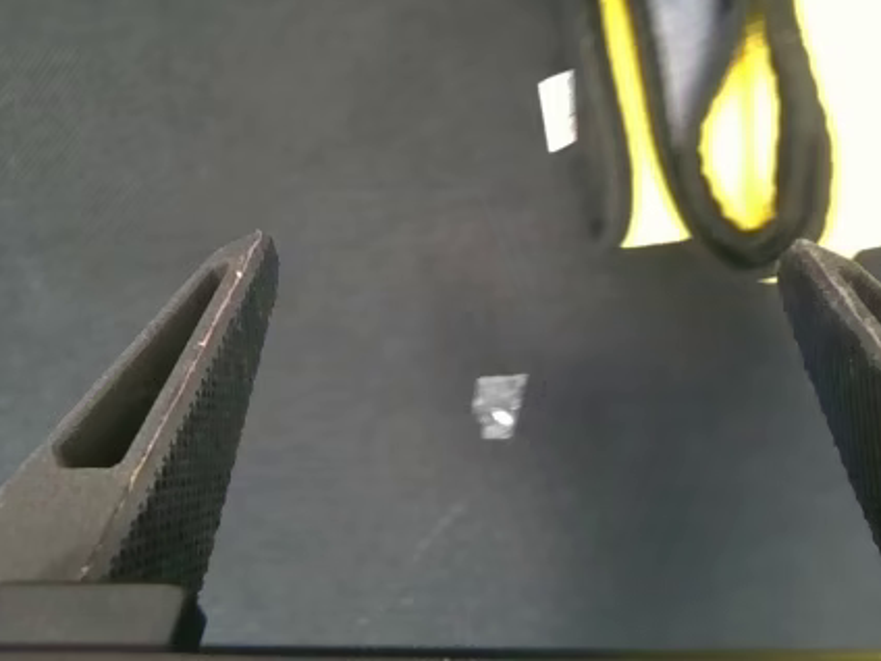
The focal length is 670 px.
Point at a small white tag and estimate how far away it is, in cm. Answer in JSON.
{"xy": [555, 88], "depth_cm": 23.4}
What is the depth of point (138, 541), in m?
0.071
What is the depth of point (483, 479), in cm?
26.5
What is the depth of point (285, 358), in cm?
25.1
